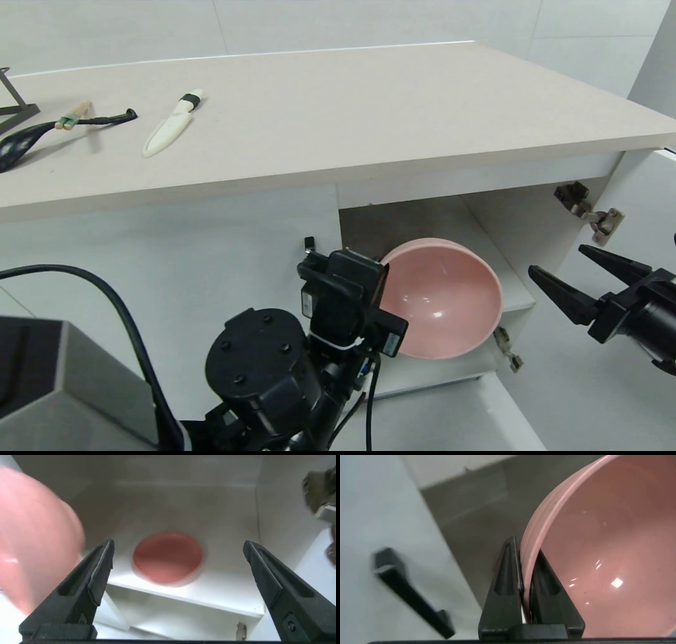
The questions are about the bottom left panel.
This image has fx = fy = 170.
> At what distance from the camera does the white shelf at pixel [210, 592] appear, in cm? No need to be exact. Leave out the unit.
39
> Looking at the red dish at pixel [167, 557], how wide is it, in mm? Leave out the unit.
180
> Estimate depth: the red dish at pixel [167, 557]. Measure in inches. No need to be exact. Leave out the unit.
18
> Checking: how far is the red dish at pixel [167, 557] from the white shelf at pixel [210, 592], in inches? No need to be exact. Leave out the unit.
5
